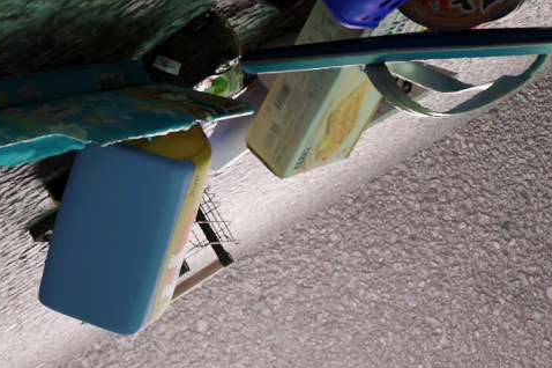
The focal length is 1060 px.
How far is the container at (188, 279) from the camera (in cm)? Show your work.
Opposite edges: (44, 184), (231, 264)
True size ≈ 23.2 cm
Size in pixels = sqrt((231 - 44)^2 + (264 - 184)^2) = 203 px
Distance from the camera = focal length * true size / size in pixels = 1060 * 23.2 / 203 = 121.1 cm
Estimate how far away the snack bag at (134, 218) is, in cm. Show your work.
Opposite edges: (187, 129), (125, 335)
True size ≈ 19.5 cm
Size in pixels = sqrt((187 - 125)^2 + (335 - 129)^2) = 215 px
Distance from the camera = focal length * true size / size in pixels = 1060 * 19.5 / 215 = 96.1 cm
